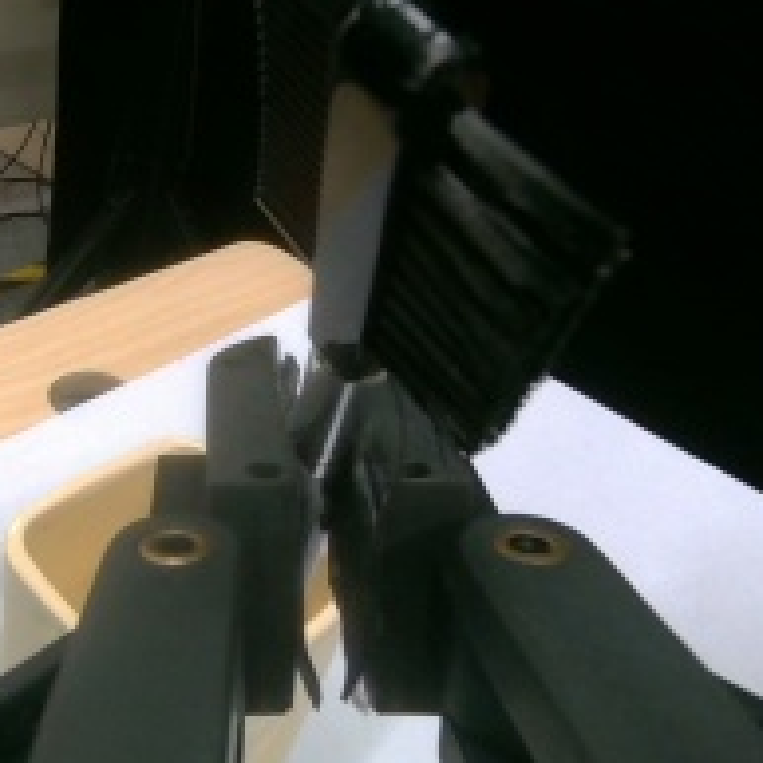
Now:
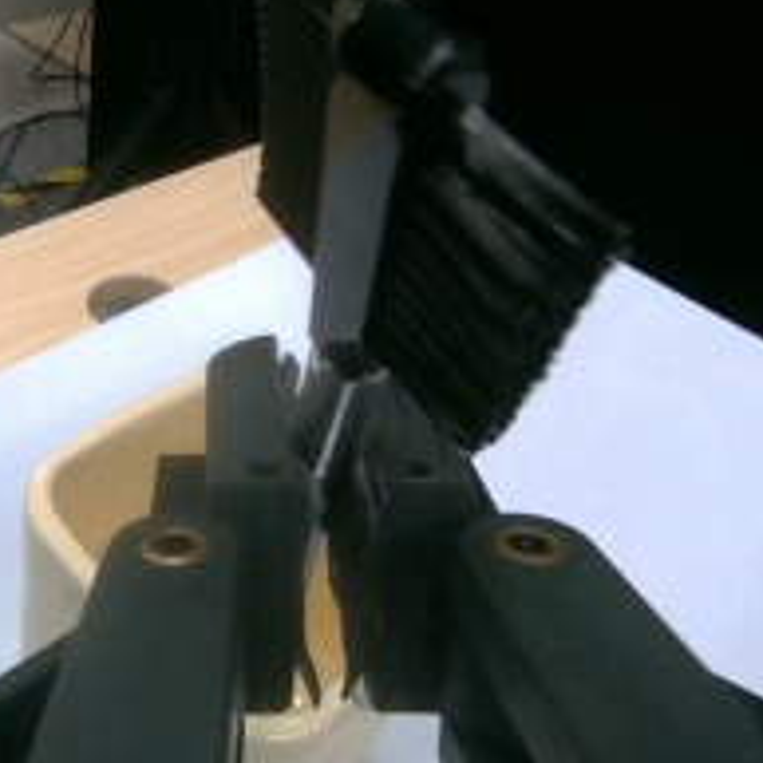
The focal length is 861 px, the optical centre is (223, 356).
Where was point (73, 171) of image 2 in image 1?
[33, 270]
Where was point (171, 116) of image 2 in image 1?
[129, 219]
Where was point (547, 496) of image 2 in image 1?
hidden
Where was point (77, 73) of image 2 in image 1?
[39, 176]
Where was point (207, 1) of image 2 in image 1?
[163, 116]
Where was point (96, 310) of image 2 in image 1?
[57, 402]
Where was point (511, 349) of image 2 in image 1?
on the gripper
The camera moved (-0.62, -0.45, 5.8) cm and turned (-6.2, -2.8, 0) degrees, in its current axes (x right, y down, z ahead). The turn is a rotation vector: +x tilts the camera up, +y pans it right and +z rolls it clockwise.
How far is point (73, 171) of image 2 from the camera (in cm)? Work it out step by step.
Match in image 1: (33, 270)
Lens distortion: small
Corrected for the turn = (33, 270) rotated by (6.2, 2.8, 0) degrees = (74, 176)
Shift in y = 176 - 171 = 5 px, too small to triangulate
Depth ~ 176.1 cm
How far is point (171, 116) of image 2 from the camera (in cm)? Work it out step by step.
Match in image 1: (129, 219)
Lens distortion: small
Corrected for the turn = (129, 219) rotated by (6.2, 2.8, 0) degrees = (170, 122)
Shift in y = 122 - 116 = 6 px, too small to triangulate
Depth ~ 145.9 cm
